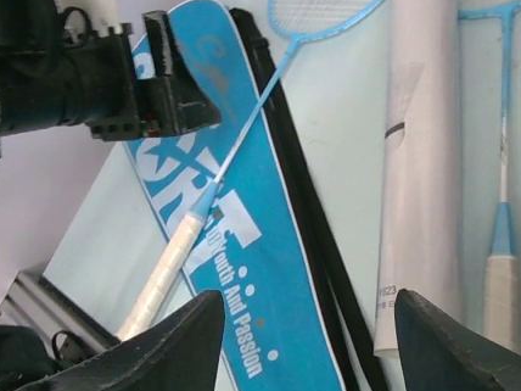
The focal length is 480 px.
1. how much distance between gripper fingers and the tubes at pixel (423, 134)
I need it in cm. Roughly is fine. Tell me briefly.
27 cm.
